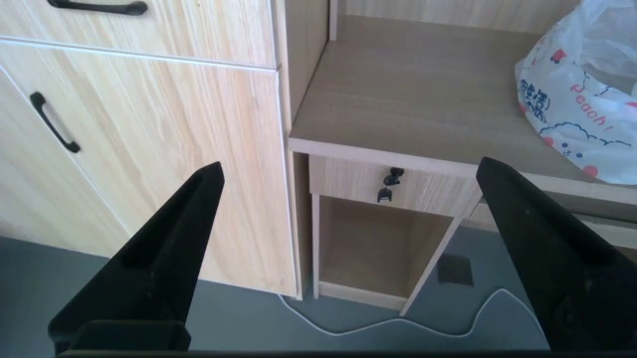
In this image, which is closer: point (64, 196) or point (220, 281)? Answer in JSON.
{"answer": "point (64, 196)"}
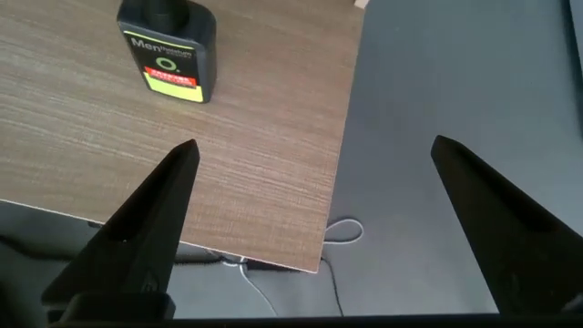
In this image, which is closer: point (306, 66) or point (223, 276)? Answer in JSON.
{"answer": "point (306, 66)"}
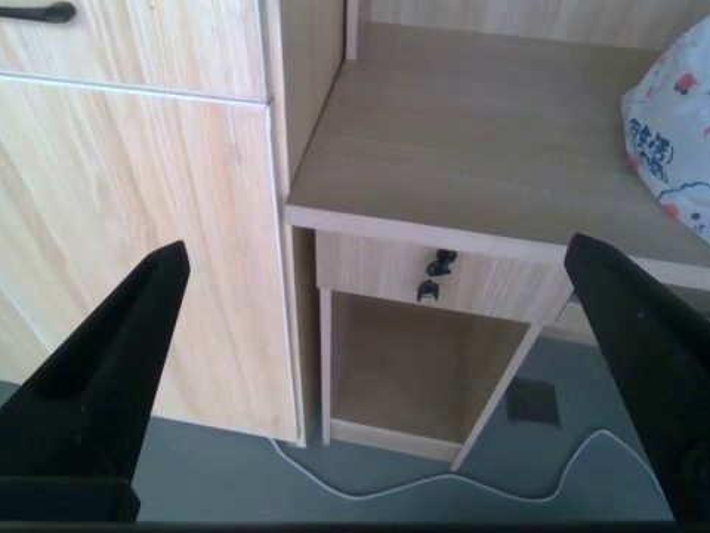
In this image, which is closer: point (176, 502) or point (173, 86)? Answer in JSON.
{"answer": "point (173, 86)"}
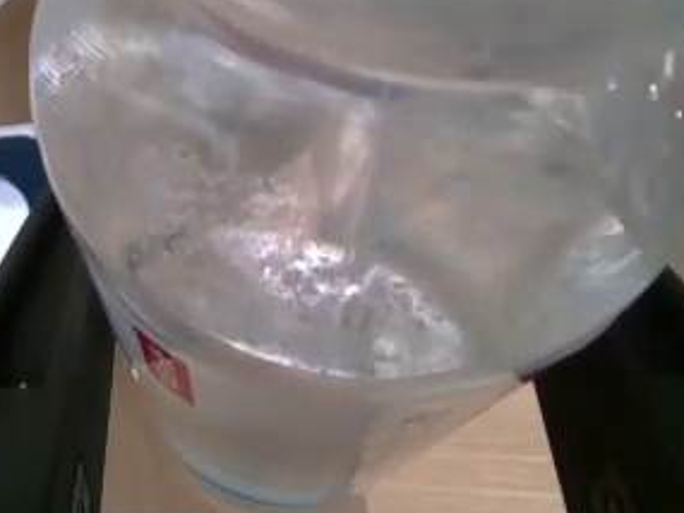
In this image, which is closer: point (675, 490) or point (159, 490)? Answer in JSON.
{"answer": "point (675, 490)"}
